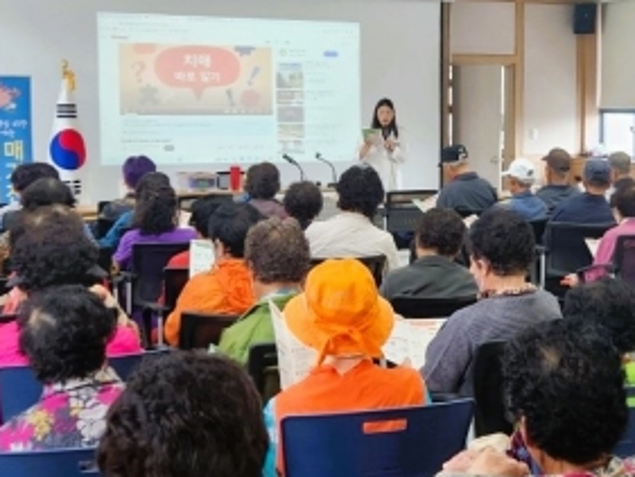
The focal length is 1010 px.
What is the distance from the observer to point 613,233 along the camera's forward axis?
5511mm

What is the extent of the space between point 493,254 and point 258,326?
82 cm

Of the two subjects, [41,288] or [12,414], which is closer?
[12,414]

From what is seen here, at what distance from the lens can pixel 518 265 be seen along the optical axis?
3.37 metres

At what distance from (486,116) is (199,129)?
4.27 metres

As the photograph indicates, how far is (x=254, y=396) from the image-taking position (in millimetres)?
1601

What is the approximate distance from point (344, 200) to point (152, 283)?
1.06 metres

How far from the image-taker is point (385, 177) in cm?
1172

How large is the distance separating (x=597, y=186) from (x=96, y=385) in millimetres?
4792

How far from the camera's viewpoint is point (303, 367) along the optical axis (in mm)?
2866

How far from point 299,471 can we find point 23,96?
8.57 m

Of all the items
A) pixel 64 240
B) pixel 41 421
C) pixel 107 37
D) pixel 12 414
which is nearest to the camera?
pixel 41 421

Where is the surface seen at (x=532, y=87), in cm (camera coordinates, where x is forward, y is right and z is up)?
(1289, 278, 197)

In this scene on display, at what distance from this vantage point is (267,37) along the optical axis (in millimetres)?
11163

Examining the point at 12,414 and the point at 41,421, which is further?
the point at 12,414

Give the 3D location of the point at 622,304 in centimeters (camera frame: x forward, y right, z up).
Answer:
(260, 80, -17)

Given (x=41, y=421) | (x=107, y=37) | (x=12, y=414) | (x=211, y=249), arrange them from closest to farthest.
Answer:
1. (x=41, y=421)
2. (x=12, y=414)
3. (x=211, y=249)
4. (x=107, y=37)

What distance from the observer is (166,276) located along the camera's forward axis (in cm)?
483

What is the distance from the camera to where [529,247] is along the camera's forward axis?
3.35 metres

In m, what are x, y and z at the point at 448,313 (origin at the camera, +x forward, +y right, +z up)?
(4.04, 0.53, -0.30)

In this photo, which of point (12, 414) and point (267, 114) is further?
point (267, 114)

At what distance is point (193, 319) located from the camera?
381 cm

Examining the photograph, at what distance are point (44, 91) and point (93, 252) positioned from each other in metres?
7.65
